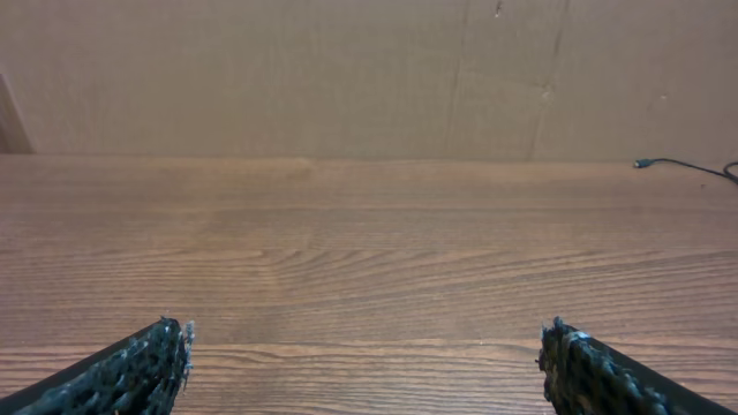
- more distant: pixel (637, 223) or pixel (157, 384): pixel (637, 223)
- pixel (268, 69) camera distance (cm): 54.9
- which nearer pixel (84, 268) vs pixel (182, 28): pixel (84, 268)
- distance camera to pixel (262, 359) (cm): 28.2
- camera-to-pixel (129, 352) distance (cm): 7.5
